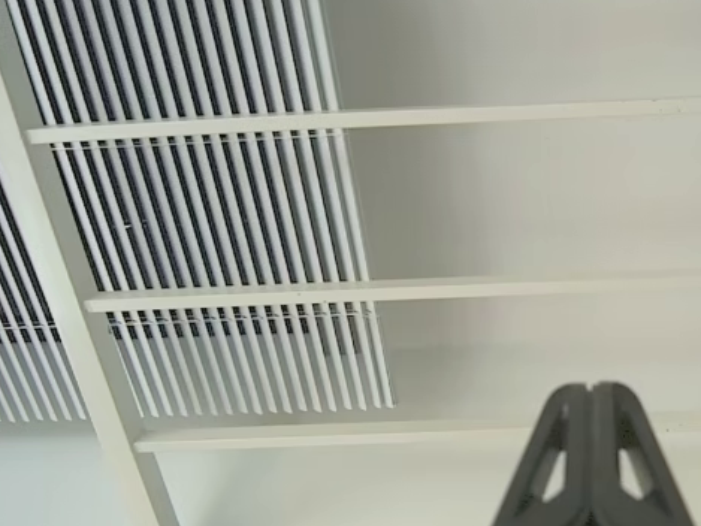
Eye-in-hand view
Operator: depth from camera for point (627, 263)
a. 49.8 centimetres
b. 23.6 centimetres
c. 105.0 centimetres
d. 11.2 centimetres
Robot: c. 105.0 centimetres
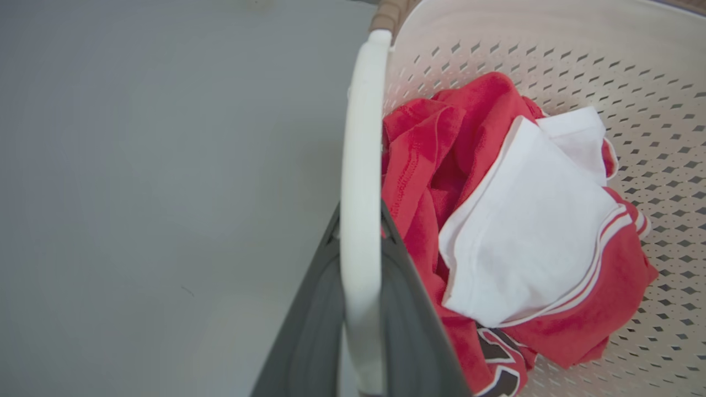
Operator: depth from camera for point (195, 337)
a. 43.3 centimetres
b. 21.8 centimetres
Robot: b. 21.8 centimetres
